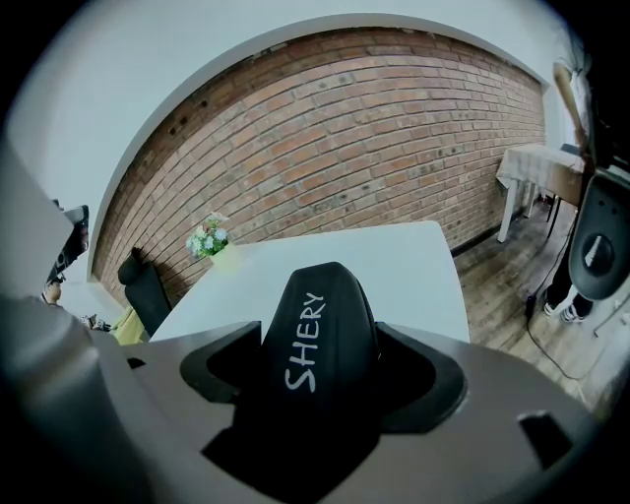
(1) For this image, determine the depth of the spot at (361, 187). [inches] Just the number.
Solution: 24.5
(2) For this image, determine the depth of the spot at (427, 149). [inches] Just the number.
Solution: 20.7
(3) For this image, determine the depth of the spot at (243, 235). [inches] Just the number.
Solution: 27.9
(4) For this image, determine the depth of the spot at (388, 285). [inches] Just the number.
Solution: 8.3
